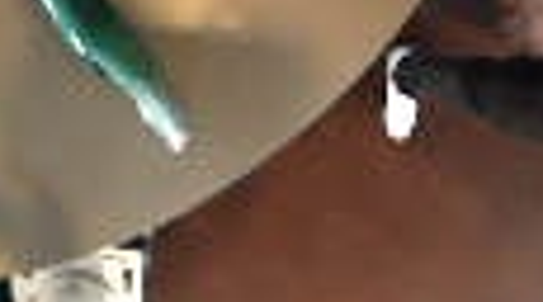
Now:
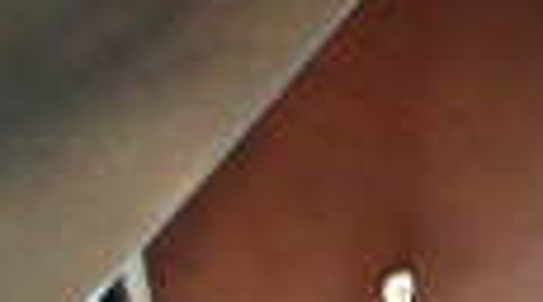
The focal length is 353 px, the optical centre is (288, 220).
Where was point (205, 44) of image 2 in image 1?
[262, 136]
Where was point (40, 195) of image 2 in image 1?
[214, 160]
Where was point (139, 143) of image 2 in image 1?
[242, 155]
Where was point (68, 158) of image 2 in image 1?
[224, 153]
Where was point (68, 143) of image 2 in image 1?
[225, 150]
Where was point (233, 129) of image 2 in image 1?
[264, 157]
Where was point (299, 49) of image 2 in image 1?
[284, 141]
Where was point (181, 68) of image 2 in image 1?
[256, 140]
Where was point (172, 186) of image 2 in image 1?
[246, 167]
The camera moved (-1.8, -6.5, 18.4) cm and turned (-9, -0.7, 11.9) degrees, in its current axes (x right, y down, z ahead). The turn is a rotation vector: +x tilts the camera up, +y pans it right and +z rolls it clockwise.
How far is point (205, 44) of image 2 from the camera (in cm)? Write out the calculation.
In image 1: (262, 136)
Lens distortion: too large to triangulate
Depth by eye: about 5.4 cm
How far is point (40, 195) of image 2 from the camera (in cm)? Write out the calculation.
In image 1: (214, 160)
Lens distortion: too large to triangulate
Depth by eye: about 5.4 cm
